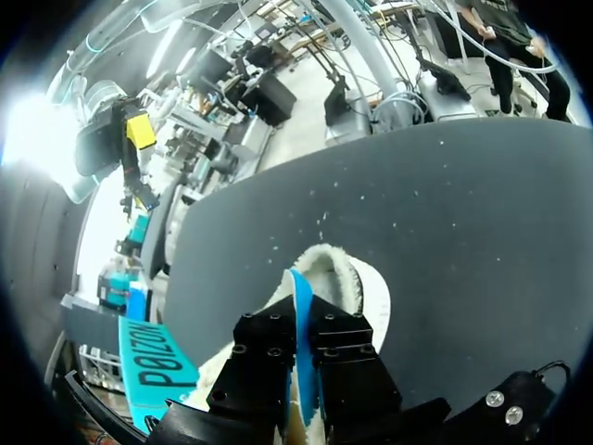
From this vantage point, how far off is pixel (154,335), in m?
Answer:
0.333 m
Distance from camera: which is greater, pixel (440,213) or pixel (243,385)?
Answer:
Pixel (440,213)
What's the distance to pixel (285,348) from the camera position, in m?
Answer:
0.070 m
Estimate the true distance between pixel (243,385) and pixel (440,213). (in m)
Answer:
0.170 m
For this image, determine the depth of pixel (333,329). (in m)
Answer:
0.076 m
whether pixel (166,303) is farther from the viewer than pixel (362,129)
Answer:
No
